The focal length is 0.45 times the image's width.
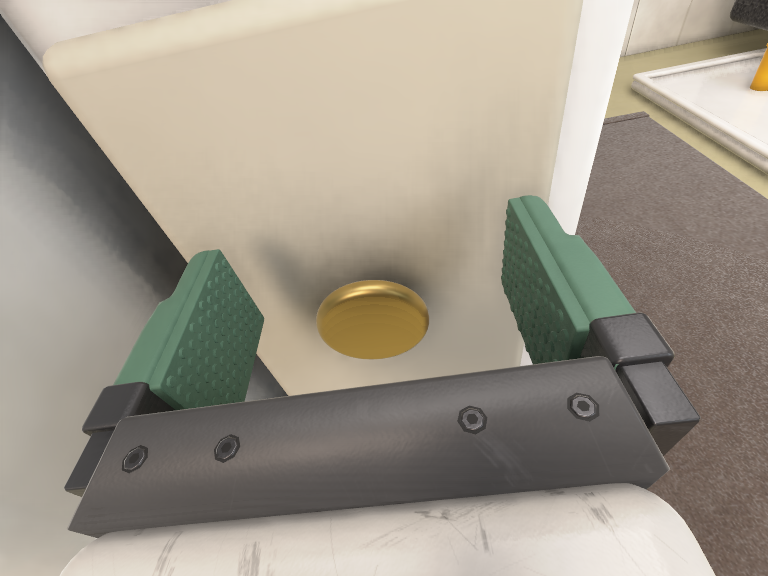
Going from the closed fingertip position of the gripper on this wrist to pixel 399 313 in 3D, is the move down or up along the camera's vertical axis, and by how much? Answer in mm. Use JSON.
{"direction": "down", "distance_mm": 18}

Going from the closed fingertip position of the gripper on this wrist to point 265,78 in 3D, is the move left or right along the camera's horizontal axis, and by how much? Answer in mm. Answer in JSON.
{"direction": "left", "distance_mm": 30}

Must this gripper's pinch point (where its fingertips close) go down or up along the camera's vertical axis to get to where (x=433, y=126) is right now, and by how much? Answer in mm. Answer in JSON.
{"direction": "up", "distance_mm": 46}

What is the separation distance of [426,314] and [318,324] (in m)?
0.045

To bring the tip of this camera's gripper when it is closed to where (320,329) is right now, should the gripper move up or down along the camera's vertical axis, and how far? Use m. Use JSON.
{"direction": "down", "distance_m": 0.025}

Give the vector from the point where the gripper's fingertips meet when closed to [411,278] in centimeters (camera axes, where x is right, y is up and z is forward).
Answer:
(1.8, -0.3, 4.0)

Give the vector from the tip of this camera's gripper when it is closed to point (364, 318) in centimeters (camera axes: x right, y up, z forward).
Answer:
(-0.3, -2.0, 1.5)

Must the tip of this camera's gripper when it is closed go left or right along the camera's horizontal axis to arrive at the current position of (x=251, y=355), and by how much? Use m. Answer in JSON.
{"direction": "left", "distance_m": 0.043}

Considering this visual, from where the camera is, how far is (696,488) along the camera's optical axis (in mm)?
506

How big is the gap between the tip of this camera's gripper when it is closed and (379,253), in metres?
0.029

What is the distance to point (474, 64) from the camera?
4.26 inches

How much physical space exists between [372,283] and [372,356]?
43 millimetres

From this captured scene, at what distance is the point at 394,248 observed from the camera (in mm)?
157

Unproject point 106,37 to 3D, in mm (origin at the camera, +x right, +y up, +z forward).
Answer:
(-79, 71, 103)

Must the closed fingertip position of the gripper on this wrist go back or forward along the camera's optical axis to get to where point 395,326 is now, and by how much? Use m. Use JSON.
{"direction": "forward", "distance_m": 0.020}

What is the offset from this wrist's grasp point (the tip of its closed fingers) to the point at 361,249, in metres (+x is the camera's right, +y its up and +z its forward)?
(-0.005, 0.009, 0.026)

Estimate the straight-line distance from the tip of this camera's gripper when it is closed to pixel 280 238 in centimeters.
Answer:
4.5

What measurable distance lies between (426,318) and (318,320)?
44mm

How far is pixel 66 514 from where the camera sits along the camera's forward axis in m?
0.169

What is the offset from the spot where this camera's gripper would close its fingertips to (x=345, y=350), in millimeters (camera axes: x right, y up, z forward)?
(-12, -36, 31)
